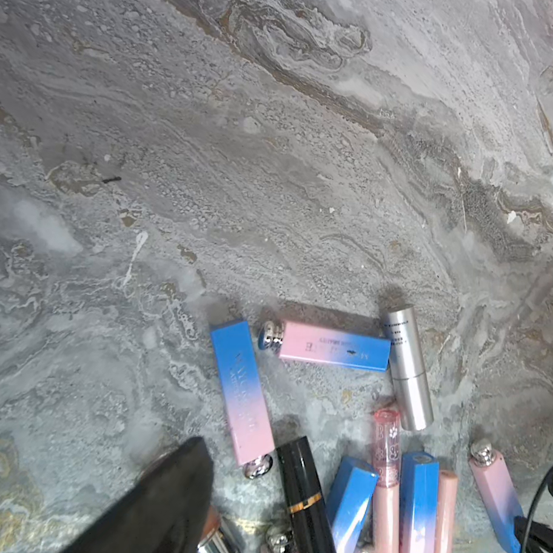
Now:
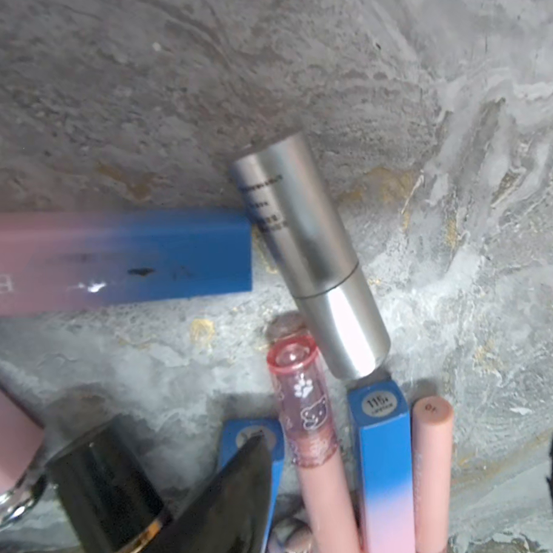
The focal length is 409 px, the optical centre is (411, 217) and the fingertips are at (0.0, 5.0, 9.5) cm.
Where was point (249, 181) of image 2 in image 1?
[392, 322]
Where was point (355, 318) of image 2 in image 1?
[420, 397]
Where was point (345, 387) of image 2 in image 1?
[410, 437]
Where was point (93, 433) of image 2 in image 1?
[294, 439]
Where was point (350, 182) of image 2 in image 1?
[420, 333]
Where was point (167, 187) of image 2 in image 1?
[351, 322]
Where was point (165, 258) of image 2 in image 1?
[360, 348]
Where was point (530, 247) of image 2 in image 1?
[497, 384]
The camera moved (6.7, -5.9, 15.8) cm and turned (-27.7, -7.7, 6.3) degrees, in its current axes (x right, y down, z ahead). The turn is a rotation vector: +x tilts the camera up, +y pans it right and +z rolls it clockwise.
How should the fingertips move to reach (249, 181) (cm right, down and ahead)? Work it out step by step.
In image 1: (392, 322)
Lens distortion: small
Without the rotation = (392, 322) rotated by (27.7, 7.7, -6.3) degrees = (449, 119)
Parallax in x = 449 - 249 = 200 px
Pixels from centre = 449 - 411 = 38 px
Depth = (focal length · move right - pixels from centre · move ahead) / parallax = (409 · 6.7 - 38 · 15.8) / 200 = (2740.3 - 600.4) / 200 = 2139.9 / 200 = 10.7 cm
Right of the camera = (x - centre x) · depth / focal length = (249 - 411) · 10.7 / 409 = -4.2 cm
Down from the camera = (y - centre y) · depth / focal length = (181 - 217) · 10.7 / 409 = -0.9 cm
From the fingertips = (right, down, depth) - fingertips = (-4.2, -0.9, 10.7) - (0.0, 5.0, 9.5) = (-4.2, -5.9, 1.2) cm
Would the fingertips close on that exact spot? no
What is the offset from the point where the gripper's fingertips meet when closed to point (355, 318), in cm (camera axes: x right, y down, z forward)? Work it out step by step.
In image 1: (420, 397)
Lens distortion: small, but non-square pixels can throw off triangulation
Depth ≈ 12.6 cm
Right of the camera ≈ -1.7 cm
Down from the camera ≈ 2.9 cm
From the fingertips = (right, down, depth) - fingertips = (-1.7, 2.9, 12.6) - (0.0, 5.0, 9.5) = (-1.7, -2.1, 3.1) cm
Would the fingertips close on that exact spot? no
